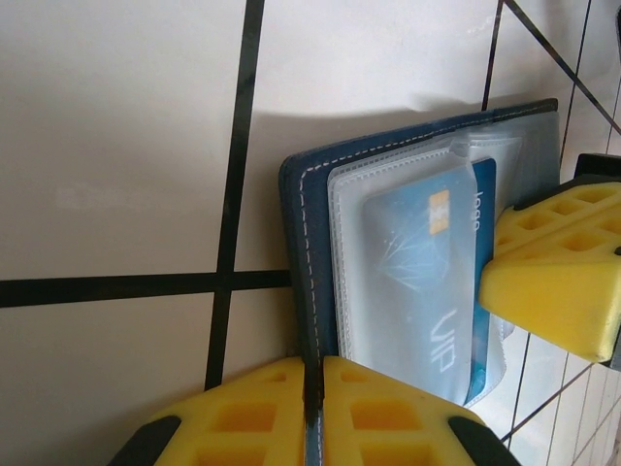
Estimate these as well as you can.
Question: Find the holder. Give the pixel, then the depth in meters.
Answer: (303, 194), 0.076 m

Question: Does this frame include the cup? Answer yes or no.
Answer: No.

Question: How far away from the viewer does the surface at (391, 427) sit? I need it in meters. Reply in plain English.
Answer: Measured from the camera, the surface at (391, 427) is 0.072 m away.

